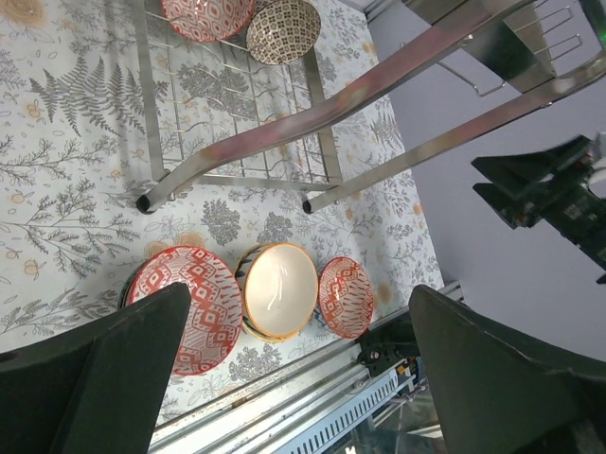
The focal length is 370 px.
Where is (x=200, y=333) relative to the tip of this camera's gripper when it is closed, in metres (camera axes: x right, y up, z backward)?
(-0.106, -0.087, -0.234)

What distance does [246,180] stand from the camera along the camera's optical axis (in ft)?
1.542

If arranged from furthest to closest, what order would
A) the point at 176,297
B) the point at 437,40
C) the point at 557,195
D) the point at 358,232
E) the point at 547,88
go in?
the point at 358,232
the point at 557,195
the point at 547,88
the point at 437,40
the point at 176,297

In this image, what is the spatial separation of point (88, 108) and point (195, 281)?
23.1 centimetres

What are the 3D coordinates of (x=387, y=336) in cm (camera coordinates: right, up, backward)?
(14.6, -18.5, -65.2)

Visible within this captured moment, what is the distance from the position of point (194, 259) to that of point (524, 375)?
1.118 ft

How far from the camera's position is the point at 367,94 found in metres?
0.262

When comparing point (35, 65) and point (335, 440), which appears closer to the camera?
point (35, 65)

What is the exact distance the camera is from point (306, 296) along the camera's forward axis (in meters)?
0.476

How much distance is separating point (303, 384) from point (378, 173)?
31.2 cm

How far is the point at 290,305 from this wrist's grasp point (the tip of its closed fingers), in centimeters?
33.3

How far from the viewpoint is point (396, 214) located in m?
0.793

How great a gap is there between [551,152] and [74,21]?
579mm

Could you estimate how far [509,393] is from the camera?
0.224 feet

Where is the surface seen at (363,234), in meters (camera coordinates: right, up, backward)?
(0.109, -0.004, -0.696)

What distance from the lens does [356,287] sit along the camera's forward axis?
0.585 meters

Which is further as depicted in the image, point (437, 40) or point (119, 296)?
point (119, 296)

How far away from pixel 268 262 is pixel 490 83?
26.43 inches

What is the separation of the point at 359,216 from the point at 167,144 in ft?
1.225

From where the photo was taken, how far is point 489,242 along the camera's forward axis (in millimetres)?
849

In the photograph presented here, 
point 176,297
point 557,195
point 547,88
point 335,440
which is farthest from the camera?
point 335,440

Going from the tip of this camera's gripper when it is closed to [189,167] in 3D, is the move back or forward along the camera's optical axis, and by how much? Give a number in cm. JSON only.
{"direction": "forward", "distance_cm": 19.1}

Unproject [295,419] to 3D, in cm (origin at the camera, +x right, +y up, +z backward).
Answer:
(-1.3, -25.4, -49.5)

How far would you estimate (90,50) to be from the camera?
426mm

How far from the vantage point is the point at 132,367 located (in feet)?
0.292

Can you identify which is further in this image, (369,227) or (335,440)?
(369,227)

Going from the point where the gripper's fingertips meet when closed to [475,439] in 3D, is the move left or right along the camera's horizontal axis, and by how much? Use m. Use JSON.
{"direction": "right", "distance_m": 0.043}
